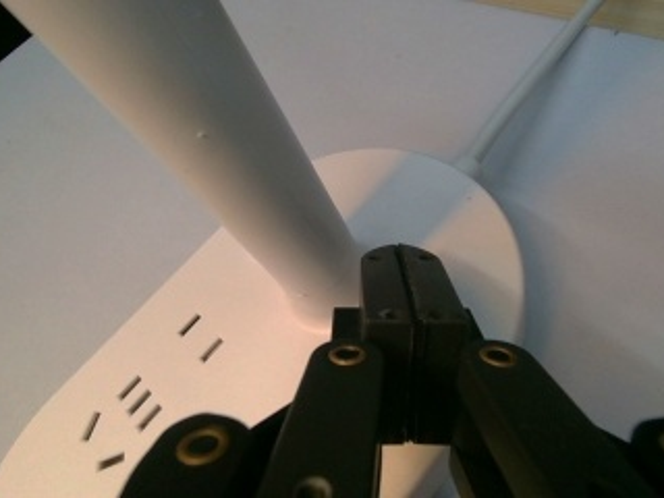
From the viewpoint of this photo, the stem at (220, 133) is 68 mm away.
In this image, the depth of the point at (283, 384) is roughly 117 mm.
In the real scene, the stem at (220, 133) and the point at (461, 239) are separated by 75 mm, point to point.
